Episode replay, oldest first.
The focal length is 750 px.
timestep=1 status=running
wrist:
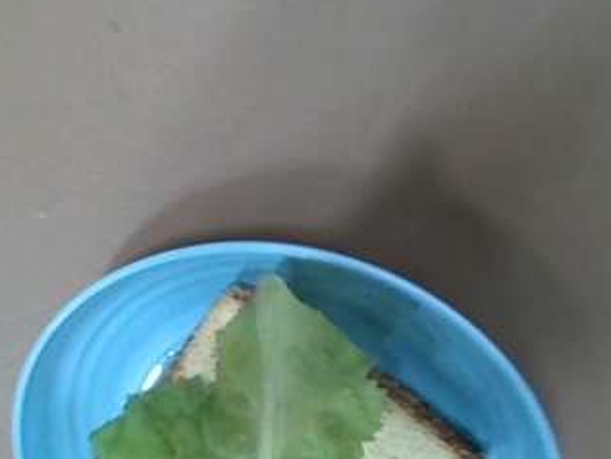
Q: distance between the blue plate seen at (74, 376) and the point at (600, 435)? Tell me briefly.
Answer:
They're about 7.5 in apart.
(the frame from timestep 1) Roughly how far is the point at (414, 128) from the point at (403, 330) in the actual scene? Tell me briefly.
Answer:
Somewhere around 2.6 in.
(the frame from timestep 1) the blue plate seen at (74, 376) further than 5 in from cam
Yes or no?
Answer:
yes
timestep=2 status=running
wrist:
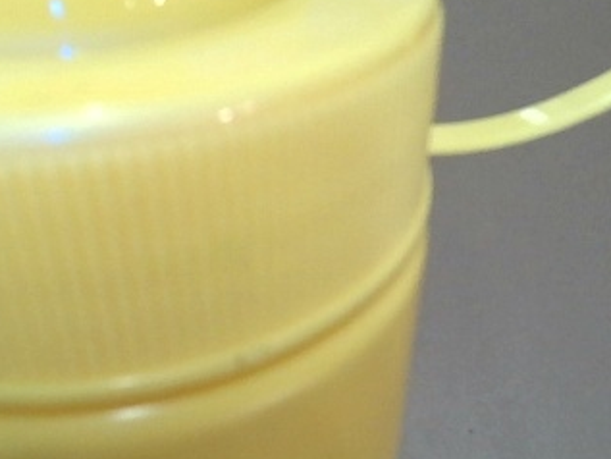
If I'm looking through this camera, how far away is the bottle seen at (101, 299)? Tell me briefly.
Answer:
The camera is 2.4 in from the bottle seen at (101, 299).
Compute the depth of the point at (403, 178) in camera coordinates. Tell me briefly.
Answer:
It's about 9.7 in away.
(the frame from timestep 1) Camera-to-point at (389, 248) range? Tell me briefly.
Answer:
Maybe 9.8 in.
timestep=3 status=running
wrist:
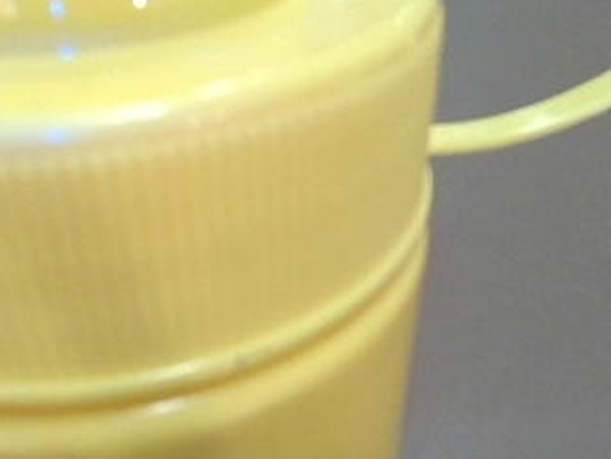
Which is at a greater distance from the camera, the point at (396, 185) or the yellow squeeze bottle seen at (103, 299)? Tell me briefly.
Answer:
The point at (396, 185), by depth.
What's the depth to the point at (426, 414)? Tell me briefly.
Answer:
Roughly 14.1 in from the viewpoint.
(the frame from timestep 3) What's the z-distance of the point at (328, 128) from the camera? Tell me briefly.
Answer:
I'd estimate 2.6 in.
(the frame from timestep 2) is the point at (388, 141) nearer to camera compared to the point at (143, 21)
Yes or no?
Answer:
no
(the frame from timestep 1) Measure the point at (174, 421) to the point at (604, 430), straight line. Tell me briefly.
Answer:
It comes to 5.9 in.
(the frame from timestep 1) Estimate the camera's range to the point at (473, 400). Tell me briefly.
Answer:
Roughly 10.0 in from the viewpoint.
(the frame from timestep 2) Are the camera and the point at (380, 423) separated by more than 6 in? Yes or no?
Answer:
yes
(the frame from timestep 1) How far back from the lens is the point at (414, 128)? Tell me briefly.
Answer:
Looks like 9.2 in.
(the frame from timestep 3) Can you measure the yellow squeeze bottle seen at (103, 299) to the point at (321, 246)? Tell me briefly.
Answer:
Around 0.8 in, point to point.
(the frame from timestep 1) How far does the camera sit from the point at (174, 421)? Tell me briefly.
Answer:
The camera is 10.1 in from the point at (174, 421).
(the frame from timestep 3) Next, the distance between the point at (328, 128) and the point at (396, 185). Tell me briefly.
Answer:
It comes to 0.7 in.
